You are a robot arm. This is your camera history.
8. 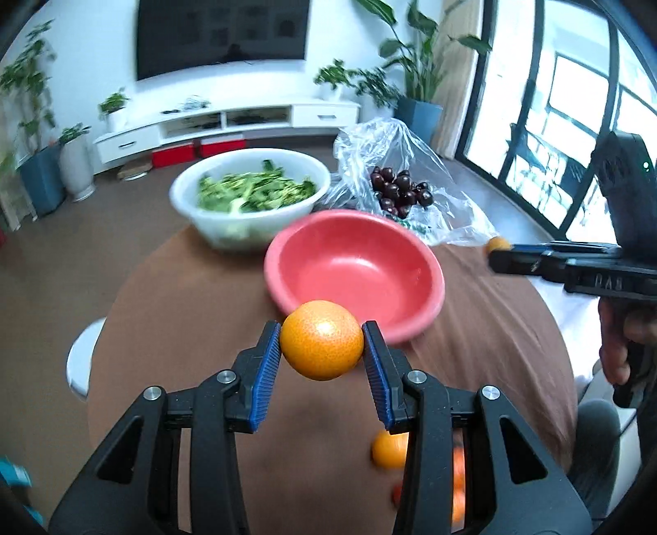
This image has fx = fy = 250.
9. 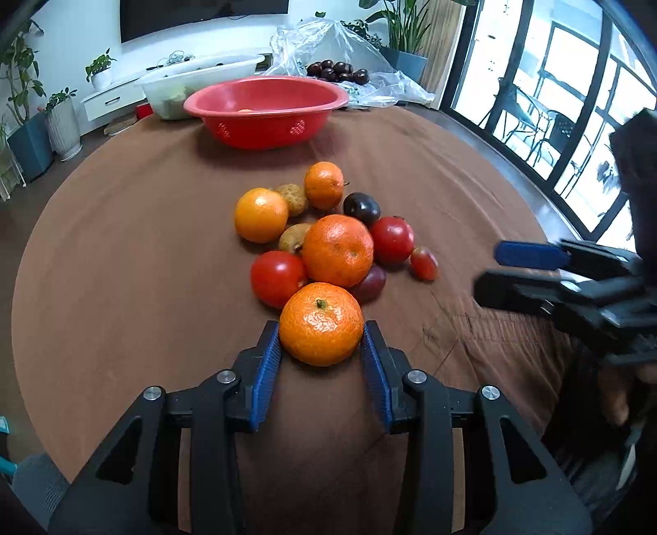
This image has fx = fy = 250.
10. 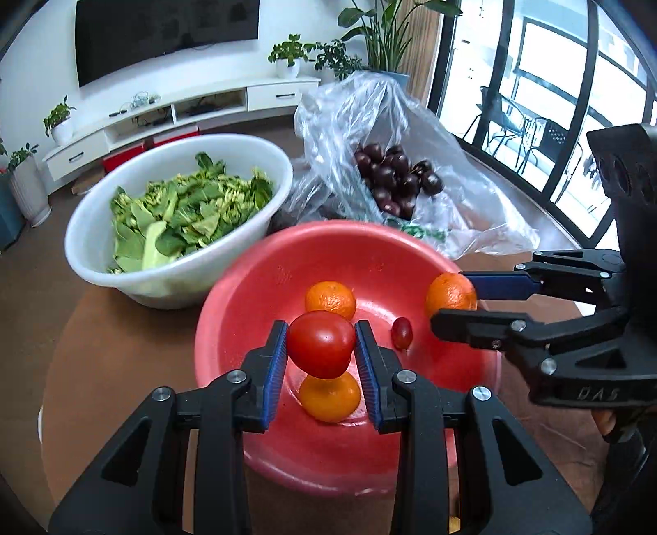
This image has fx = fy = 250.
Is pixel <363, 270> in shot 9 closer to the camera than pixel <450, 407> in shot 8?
nope
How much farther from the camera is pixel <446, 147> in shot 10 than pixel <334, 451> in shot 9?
18.4 cm
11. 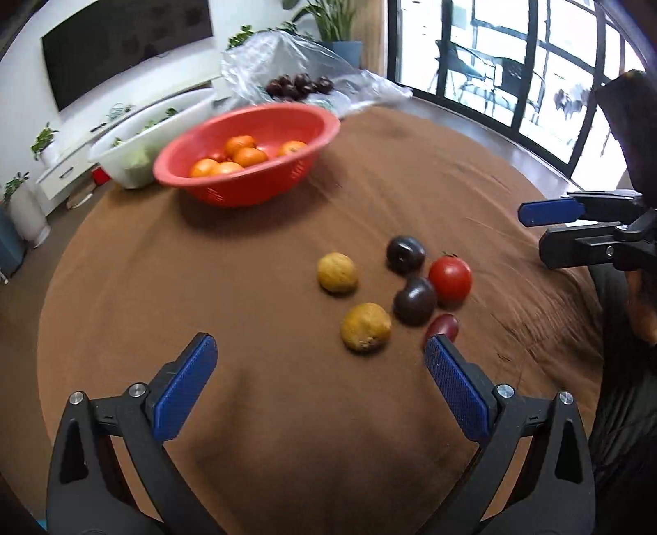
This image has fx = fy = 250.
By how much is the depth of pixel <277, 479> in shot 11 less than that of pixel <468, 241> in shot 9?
10.3 cm
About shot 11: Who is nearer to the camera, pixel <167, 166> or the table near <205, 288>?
the table near <205, 288>
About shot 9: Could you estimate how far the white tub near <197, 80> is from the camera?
roughly 25.5 cm
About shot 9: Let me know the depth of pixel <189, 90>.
roughly 26.5 cm
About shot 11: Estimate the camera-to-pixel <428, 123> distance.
roughly 37.6 cm
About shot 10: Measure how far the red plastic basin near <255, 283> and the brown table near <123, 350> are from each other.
roughly 14.7 cm
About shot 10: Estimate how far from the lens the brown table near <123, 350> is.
roughly 16.6 cm
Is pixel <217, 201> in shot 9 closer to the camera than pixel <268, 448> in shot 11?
nope
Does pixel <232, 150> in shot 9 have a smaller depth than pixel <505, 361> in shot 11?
nope
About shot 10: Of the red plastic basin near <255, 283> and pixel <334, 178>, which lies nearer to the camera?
the red plastic basin near <255, 283>
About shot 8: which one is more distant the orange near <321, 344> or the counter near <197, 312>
the counter
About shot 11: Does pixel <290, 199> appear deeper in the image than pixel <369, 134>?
nope
